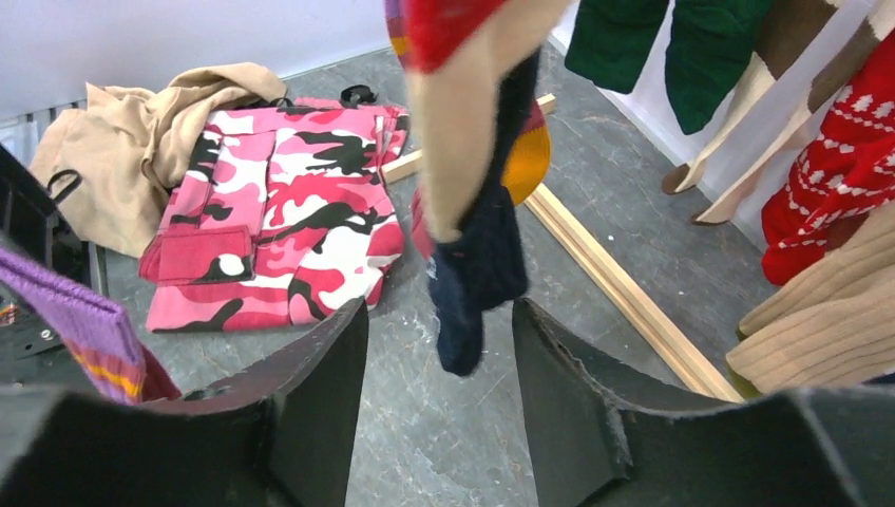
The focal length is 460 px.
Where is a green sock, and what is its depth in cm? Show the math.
Pixel: (616, 23)
Edges: (574, 28), (651, 48)
Apparent size = √((651 - 574)² + (48 - 28)²) = 80 px
Actual size ≈ 7.4 cm
Distance = focal length × actual size / apparent size = 460 × 7.4 / 80 = 42.5 cm
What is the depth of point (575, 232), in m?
0.504
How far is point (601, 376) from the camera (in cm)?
8.3
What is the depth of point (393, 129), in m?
0.617
